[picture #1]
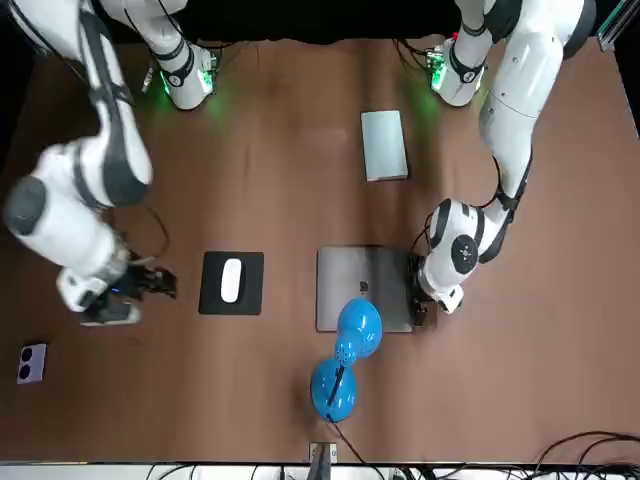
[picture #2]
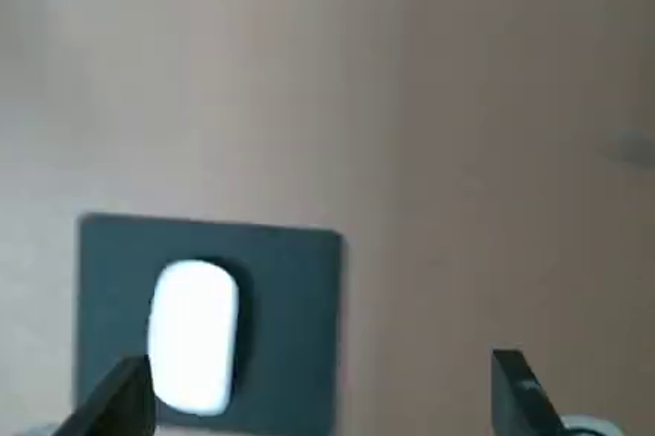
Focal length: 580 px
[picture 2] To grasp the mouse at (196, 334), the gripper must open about 2.7 in.
